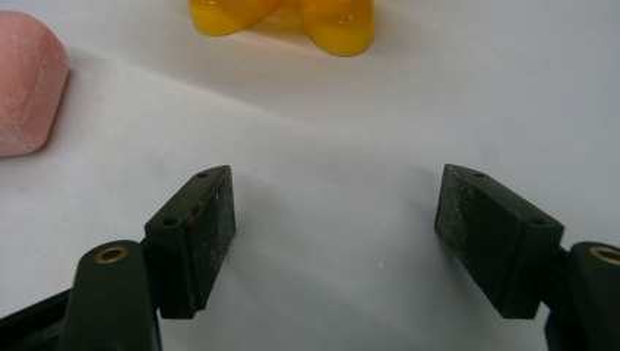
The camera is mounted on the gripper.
Let me know the depth of pixel (155, 47). 14.6 cm
distance from camera to pixel (571, 22)? 15.4 cm
From the camera, how far is pixel (285, 133)? 12.3 cm
